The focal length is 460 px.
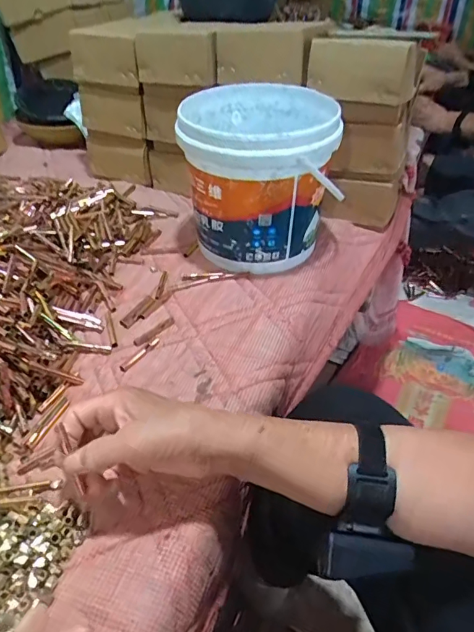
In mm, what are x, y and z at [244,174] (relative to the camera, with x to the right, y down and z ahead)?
(9, -169, 549)

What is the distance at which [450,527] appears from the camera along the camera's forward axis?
0.347 metres

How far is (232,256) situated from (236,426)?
1.067 ft

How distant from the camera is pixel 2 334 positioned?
0.467m

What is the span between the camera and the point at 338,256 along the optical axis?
0.686m

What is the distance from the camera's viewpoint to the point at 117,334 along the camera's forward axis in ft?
1.798

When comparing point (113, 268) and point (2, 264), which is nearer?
point (2, 264)

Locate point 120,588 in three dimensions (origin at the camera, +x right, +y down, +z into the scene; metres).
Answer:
(-0.085, 0.199, 0.337)

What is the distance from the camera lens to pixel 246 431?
1.157 ft

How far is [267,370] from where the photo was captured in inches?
19.90

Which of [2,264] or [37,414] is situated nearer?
[37,414]

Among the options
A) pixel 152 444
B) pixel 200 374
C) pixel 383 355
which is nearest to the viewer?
pixel 152 444

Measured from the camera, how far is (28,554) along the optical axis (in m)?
0.347

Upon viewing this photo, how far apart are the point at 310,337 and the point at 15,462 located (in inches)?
14.39

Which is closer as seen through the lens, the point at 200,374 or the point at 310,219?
the point at 200,374

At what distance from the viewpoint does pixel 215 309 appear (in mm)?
588

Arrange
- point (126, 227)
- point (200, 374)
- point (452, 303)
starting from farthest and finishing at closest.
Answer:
point (452, 303)
point (126, 227)
point (200, 374)

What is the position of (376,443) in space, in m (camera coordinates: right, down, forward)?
(0.110, 0.101, 0.365)

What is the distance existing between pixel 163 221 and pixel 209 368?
1.098 feet

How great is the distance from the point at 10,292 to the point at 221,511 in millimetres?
361

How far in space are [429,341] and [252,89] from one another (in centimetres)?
89.4

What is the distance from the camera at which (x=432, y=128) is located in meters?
1.268

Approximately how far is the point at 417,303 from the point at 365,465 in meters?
1.167
